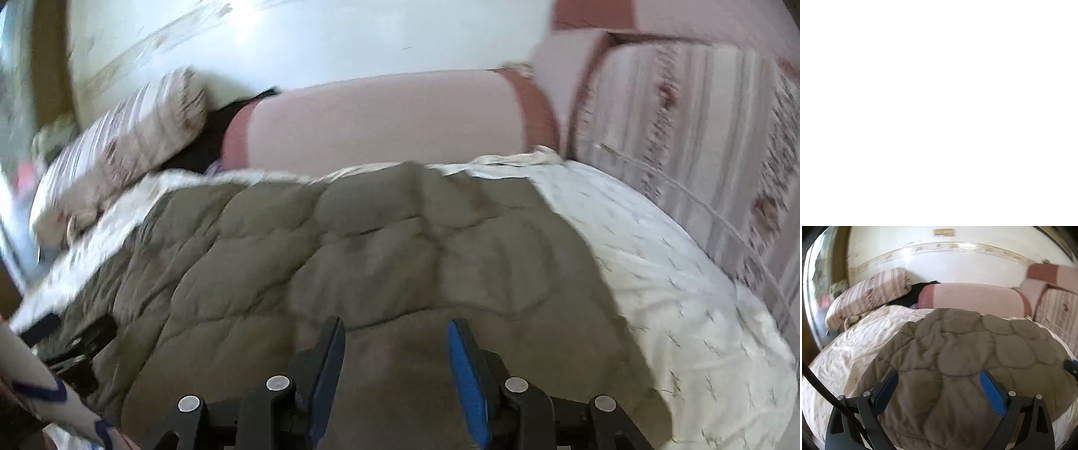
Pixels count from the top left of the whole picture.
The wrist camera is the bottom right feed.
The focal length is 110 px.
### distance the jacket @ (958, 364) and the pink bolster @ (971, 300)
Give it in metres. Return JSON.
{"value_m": 0.548}

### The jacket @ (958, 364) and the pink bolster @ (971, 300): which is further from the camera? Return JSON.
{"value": "pink bolster"}

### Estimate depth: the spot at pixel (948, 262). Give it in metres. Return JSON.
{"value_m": 0.730}

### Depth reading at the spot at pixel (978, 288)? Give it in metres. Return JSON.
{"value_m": 0.614}

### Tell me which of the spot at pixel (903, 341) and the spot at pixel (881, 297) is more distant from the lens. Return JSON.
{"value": "spot at pixel (881, 297)"}

